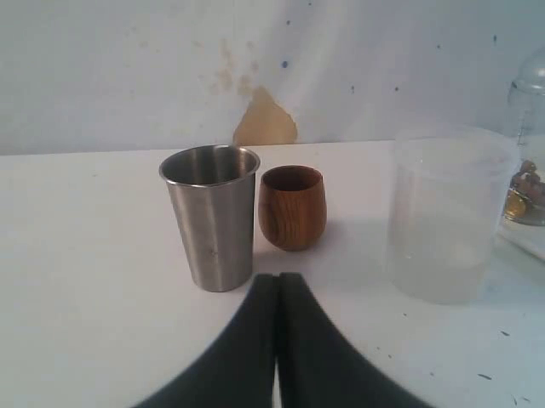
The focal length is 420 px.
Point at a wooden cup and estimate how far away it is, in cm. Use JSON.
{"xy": [292, 193], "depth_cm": 42.1}
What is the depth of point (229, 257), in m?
0.386
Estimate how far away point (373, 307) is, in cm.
38.4
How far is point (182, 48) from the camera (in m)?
0.669
